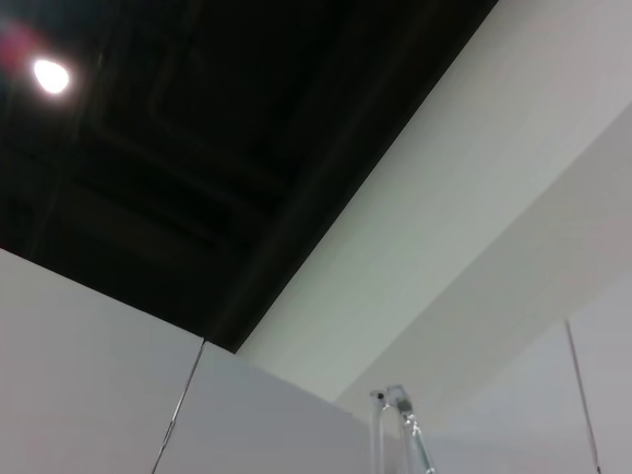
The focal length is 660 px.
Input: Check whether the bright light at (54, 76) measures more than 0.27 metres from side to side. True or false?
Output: false
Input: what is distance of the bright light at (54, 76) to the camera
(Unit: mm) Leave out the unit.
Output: 3204
